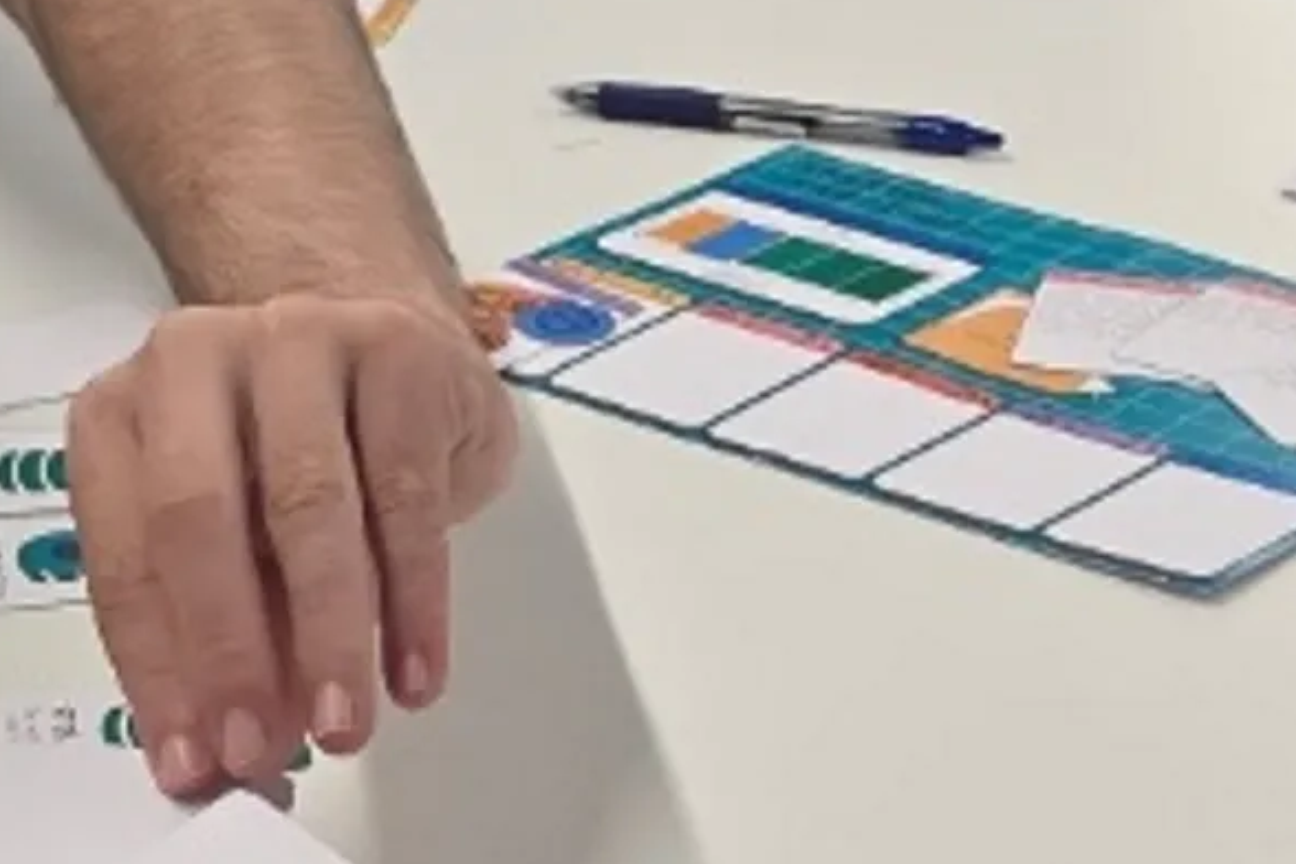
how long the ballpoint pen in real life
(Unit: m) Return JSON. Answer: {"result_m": 0.13}
